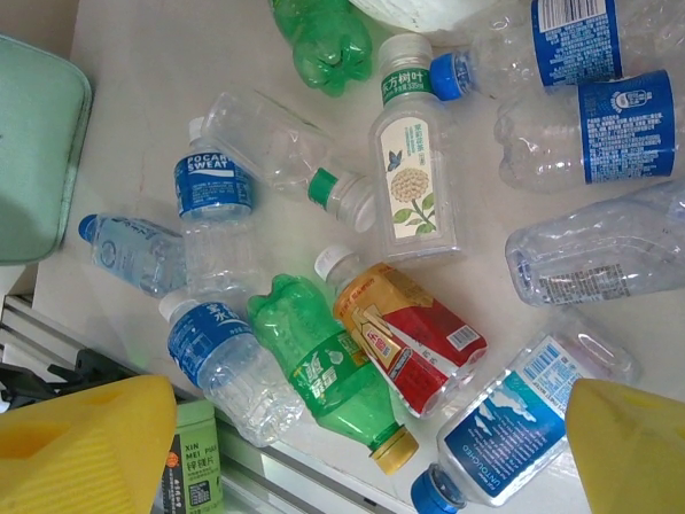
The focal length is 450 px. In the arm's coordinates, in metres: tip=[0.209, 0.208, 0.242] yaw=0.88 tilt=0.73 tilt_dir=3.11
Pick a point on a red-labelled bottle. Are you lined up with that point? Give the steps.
Red-labelled bottle: at (403, 335)
Going straight down, the gripper lands at: (537, 318)
Gap right in the image ≈ -0.070 m
Gap up in the image ≈ -0.010 m
Image right, in the arm's axes = (cos(yaw), sin(yaw)) = (cos(0.88), sin(0.88)) = (0.637, 0.771)
Image up, in the arm's axes = (-sin(yaw), cos(yaw)) = (-0.771, 0.637)
Move = gap right × image right + gap up × image up = -0.070 × (0.637, 0.771) + (-0.010) × (-0.771, 0.637) = (-0.037, -0.060) m
New position = tip + move = (0.209, 0.208) + (-0.037, -0.060) = (0.172, 0.148) m
Distance to move = √((-0.037)² + (-0.060)²) = 0.070 m
Lined up (within 0.02 m)? 0.070 ≥ 0.02, so no
